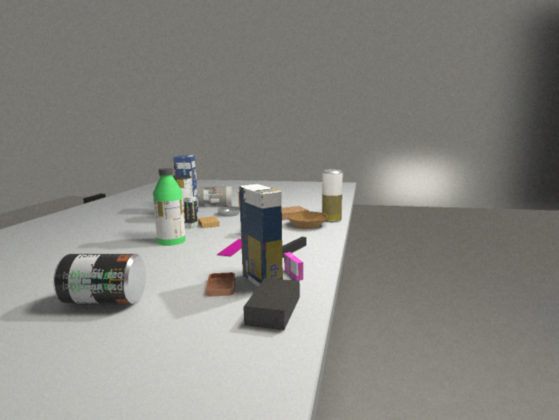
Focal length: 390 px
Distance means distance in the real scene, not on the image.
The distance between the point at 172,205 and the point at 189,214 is 14.5 cm.
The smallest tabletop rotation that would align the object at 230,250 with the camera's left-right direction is 72°.
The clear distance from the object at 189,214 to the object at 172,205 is 7.7 cm.
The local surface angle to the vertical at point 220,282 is 89°.
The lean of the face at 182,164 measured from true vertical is 0°.
